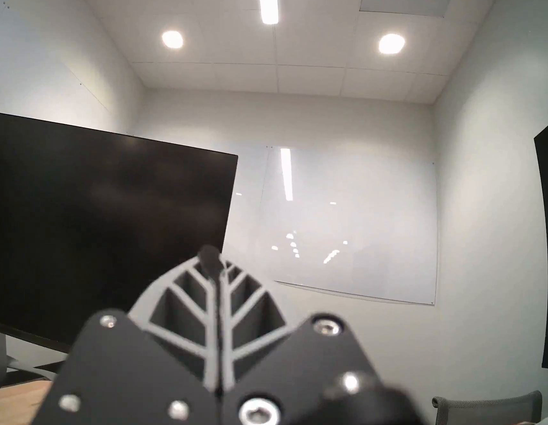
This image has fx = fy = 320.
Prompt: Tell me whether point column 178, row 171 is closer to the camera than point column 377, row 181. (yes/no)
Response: Yes.

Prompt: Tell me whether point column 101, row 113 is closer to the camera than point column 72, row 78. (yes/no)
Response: No.

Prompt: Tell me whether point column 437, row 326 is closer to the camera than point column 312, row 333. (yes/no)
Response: No.

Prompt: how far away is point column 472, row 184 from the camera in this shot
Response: 2.18 m.

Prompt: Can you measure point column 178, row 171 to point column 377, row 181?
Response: 2.60 m.

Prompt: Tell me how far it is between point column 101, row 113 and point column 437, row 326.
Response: 3.34 m.

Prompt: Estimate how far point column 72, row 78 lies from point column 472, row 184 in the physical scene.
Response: 3.09 m.

